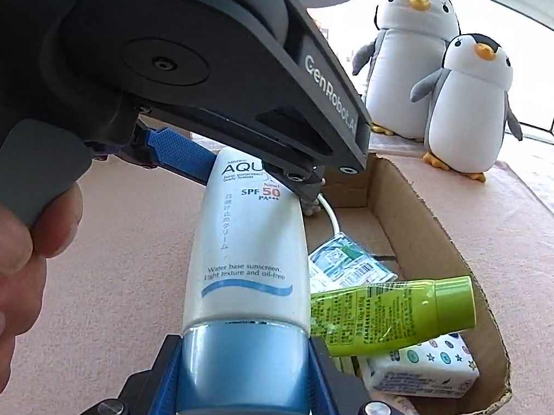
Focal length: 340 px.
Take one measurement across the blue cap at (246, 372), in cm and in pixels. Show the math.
Real size ≈ 4.0 cm
Endpoints: (180, 372), (307, 372)
Size in the image = 307 - 180 = 127 px
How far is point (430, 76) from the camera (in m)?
0.380
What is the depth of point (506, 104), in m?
0.324
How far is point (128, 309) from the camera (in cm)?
25.6
